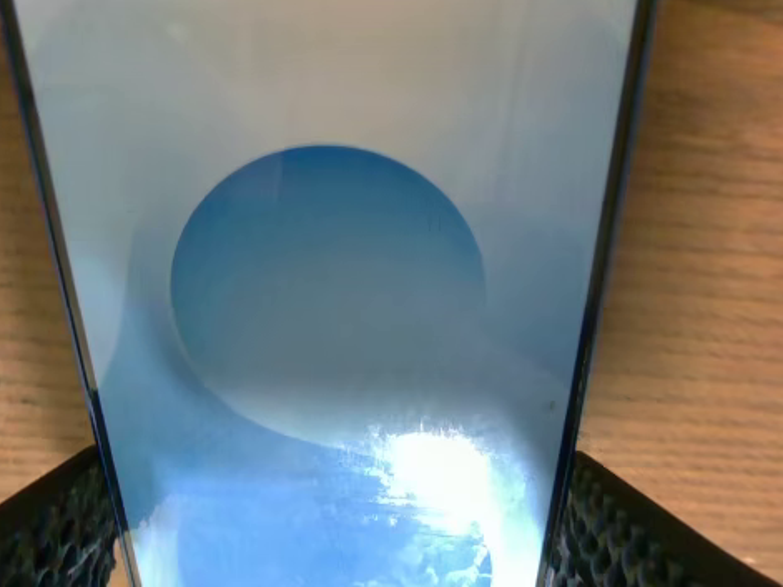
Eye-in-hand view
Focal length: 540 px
How much should the claw move across and up or down to aim at the phone seen at (328, 155)?
Left: 0.1 cm, up: 5.6 cm.
